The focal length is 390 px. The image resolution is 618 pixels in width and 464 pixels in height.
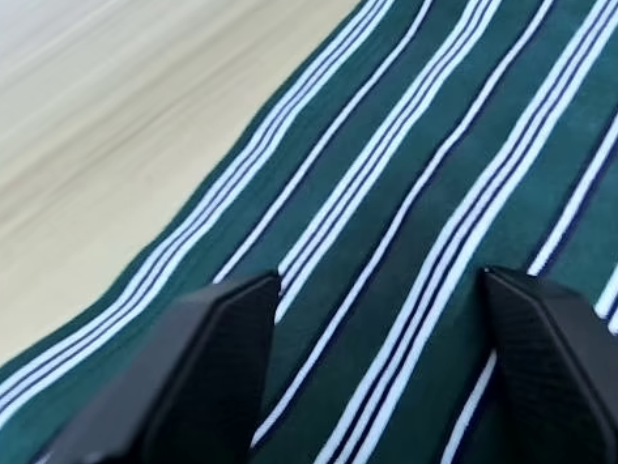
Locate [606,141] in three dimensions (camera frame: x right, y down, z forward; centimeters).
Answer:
(8.0, -2.4, 10.2)

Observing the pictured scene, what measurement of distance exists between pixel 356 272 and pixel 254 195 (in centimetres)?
4.4

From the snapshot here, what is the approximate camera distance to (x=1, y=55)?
22.1 centimetres

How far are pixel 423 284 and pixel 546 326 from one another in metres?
0.038

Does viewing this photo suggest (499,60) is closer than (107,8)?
Yes

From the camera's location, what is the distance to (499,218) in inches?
3.91

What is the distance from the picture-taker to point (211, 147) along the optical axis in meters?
0.144

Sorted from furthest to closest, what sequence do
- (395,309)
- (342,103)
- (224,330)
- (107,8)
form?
(107,8) > (342,103) > (395,309) > (224,330)

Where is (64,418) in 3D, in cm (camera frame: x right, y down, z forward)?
(-6.0, 4.6, 10.0)

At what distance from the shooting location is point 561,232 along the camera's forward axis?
93 mm

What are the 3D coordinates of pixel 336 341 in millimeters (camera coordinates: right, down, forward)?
(7, 27, 95)

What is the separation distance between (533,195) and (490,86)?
1.67 inches

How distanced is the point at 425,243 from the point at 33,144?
0.541 ft

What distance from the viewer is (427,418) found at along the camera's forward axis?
0.082m

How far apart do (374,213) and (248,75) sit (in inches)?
3.18

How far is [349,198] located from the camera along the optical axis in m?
0.118

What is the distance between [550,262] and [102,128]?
0.546ft

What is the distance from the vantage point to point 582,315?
0.201ft

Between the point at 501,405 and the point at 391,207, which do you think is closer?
the point at 501,405

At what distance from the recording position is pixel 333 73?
14.4 centimetres

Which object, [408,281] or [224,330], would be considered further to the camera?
[408,281]

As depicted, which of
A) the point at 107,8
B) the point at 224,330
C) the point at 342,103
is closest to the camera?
the point at 224,330

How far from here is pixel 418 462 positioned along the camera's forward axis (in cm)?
7.8
